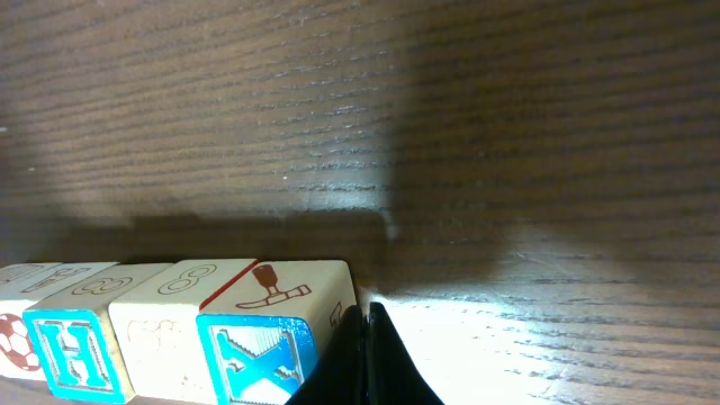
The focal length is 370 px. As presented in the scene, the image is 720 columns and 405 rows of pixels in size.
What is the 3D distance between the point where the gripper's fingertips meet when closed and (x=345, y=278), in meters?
0.015

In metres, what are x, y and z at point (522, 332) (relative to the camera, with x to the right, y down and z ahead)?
(0.044, 0.035, 0.096)

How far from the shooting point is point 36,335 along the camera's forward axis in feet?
0.347

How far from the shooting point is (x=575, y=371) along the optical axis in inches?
3.72

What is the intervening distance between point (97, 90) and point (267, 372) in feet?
0.334

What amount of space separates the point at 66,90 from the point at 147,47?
38 millimetres

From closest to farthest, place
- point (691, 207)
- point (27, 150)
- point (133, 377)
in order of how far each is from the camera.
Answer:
point (691, 207) < point (133, 377) < point (27, 150)

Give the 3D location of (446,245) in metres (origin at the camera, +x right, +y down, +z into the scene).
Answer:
(0.023, 0.012, 0.096)

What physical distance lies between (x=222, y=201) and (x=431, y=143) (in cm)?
6.6

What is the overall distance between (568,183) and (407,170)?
3.7cm

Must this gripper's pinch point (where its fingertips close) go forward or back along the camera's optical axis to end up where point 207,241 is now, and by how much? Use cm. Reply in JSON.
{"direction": "forward", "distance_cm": 2.4}

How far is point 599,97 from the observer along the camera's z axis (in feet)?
0.252

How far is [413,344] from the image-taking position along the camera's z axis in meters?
0.107

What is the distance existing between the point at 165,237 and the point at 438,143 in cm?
9.5

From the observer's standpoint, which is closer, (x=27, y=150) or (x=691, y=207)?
(x=691, y=207)

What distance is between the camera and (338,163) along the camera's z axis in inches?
3.88

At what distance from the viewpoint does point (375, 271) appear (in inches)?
4.08

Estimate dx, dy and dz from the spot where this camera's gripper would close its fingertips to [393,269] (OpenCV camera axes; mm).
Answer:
(10, -16, 7)

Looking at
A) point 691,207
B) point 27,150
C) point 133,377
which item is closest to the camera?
point 691,207

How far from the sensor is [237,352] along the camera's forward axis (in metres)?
0.088

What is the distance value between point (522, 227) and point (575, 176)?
0.017m

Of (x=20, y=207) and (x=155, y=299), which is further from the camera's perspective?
(x=20, y=207)

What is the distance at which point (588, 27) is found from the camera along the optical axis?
0.243ft

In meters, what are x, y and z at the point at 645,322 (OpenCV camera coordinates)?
(0.069, 0.029, 0.086)

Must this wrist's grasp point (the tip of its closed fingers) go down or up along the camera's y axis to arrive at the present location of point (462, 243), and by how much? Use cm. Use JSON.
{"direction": "up", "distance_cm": 2.4}

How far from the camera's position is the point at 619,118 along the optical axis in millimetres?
77
